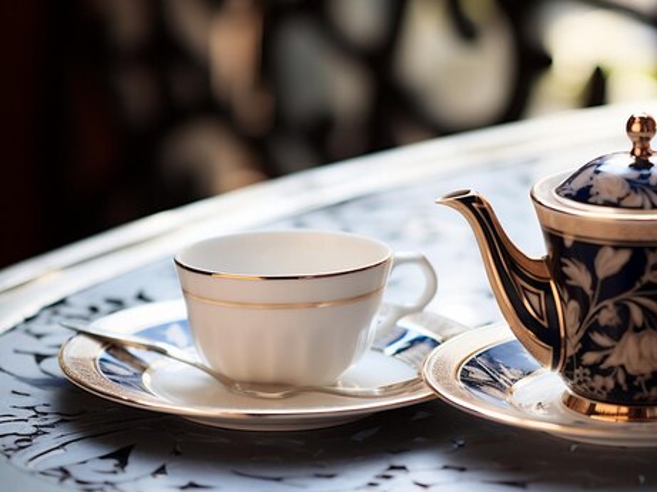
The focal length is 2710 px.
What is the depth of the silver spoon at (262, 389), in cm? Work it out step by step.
Edge pixels: (64, 327), (421, 382)
Physical size parallel to the image plane ~ 14.7 cm
Size in the image = sqrt((421 - 64)**2 + (382 - 327)**2) = 361 px
Distance = focal length * physical size / size in the image = 2710 * 14.7 / 361 = 110.4 cm
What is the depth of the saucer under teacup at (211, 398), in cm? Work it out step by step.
Edge pixels: (57, 357), (420, 370)
Physical size parallel to the image plane ~ 15.0 cm
Size in the image = sqrt((420 - 57)**2 + (370 - 357)**2) = 363 px
Distance = focal length * physical size / size in the image = 2710 * 15.0 / 363 = 112.0 cm
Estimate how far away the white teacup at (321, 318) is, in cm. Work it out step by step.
Edge pixels: (180, 287), (437, 287)
Physical size parallel to the image plane ~ 10.3 cm
Size in the image = 437 - 180 = 257 px
Distance = focal length * physical size / size in the image = 2710 * 10.3 / 257 = 108.6 cm
